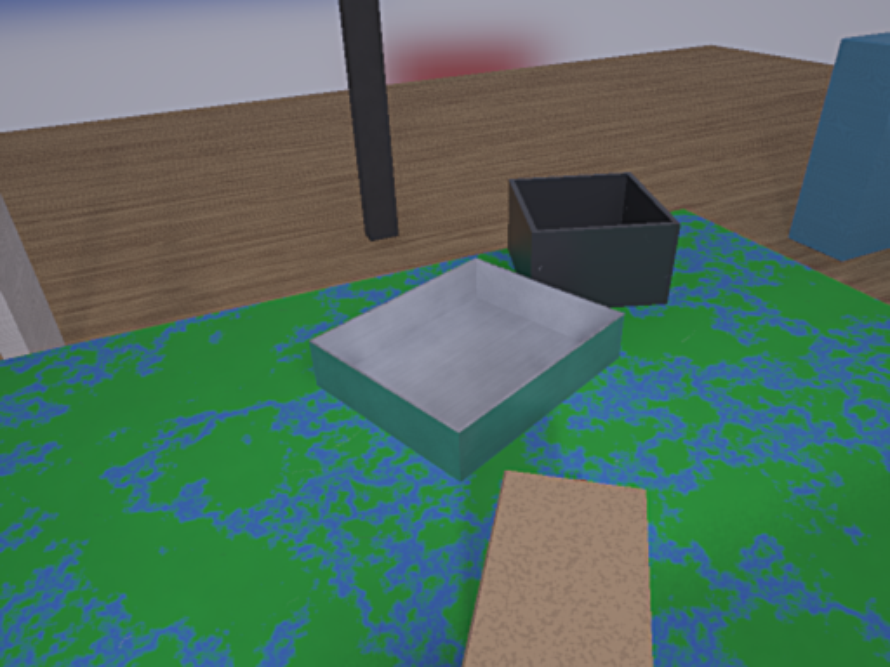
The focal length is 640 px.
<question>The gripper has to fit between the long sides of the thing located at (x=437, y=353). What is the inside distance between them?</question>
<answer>5.9 in</answer>
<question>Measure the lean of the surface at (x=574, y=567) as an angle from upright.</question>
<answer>90°</answer>
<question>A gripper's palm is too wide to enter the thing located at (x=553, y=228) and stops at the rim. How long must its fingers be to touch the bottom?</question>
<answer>2.8 in</answer>
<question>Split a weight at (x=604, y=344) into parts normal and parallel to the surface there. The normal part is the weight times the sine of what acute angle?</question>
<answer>0°</answer>
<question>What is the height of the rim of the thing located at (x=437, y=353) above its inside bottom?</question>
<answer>1.5 in</answer>
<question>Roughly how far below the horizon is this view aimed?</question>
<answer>32°</answer>
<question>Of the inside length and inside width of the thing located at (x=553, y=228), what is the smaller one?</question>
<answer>4.5 in</answer>
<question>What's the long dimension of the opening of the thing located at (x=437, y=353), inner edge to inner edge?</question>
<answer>7.0 in</answer>
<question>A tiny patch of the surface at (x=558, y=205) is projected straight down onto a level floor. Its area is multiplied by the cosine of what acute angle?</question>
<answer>90°</answer>
